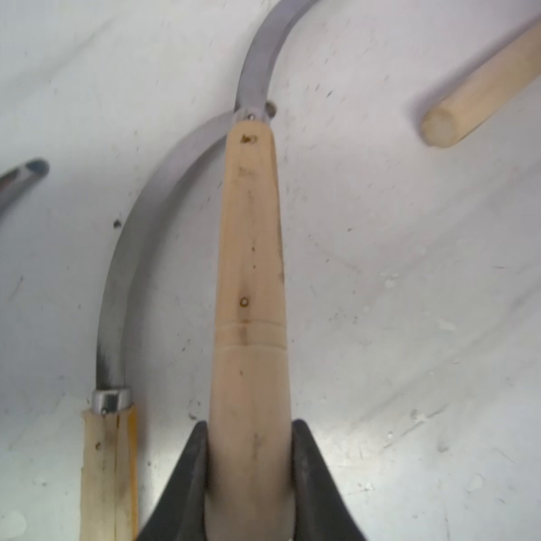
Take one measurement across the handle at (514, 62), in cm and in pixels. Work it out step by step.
True size: about 2.3 cm
Opposite edges: (502, 48), (530, 82)
Size in the image = sqrt((530 - 502)^2 + (82 - 48)^2) = 44 px
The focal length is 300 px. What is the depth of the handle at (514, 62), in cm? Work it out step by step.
Depth = focal length * true size / size in the image = 300 * 2.3 / 44 = 15.7 cm
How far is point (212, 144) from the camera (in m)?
0.170
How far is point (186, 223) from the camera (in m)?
0.163
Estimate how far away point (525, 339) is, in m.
0.165
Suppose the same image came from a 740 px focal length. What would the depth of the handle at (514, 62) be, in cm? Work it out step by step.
Depth = focal length * true size / size in the image = 740 * 2.3 / 44 = 38.7 cm
